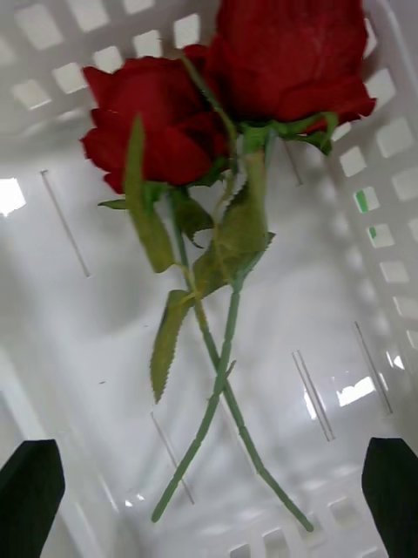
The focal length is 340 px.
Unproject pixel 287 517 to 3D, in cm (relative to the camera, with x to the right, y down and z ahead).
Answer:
(5.8, 16.5, 23.6)

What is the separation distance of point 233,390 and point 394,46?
0.699 ft

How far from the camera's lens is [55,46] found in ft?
0.56

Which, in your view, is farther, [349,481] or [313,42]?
[349,481]

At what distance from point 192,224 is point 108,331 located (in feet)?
0.30

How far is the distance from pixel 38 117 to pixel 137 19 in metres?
0.09

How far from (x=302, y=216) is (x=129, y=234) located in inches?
4.67

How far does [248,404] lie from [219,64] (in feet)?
0.67

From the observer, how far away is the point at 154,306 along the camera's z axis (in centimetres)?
23.2

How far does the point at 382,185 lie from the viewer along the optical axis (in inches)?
7.83

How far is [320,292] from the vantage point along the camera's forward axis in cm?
23.9

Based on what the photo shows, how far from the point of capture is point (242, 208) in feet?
0.55

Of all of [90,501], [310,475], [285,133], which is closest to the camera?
[285,133]

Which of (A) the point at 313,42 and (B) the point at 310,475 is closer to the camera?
(A) the point at 313,42

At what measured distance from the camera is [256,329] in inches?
9.34

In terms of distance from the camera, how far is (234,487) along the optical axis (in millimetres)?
241

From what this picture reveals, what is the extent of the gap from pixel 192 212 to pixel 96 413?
152mm

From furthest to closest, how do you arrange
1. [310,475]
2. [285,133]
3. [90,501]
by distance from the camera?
[310,475], [90,501], [285,133]

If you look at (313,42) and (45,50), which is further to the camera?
(45,50)

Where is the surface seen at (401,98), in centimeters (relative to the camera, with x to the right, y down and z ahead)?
(9.6, -8.9, 16.6)

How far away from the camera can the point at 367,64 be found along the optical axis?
17.3cm

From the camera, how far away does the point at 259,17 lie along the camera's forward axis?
0.14 meters

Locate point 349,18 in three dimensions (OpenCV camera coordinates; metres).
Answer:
(0.062, -0.111, 0.144)
